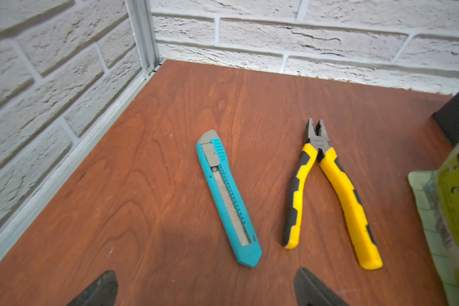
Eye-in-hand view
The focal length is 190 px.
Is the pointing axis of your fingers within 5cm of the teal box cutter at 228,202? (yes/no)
Yes.
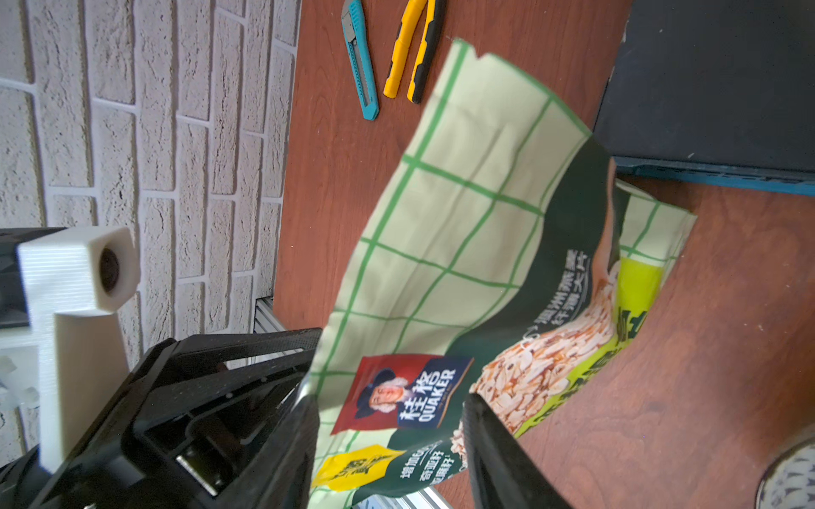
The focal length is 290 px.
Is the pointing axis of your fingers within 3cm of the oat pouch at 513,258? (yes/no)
No.
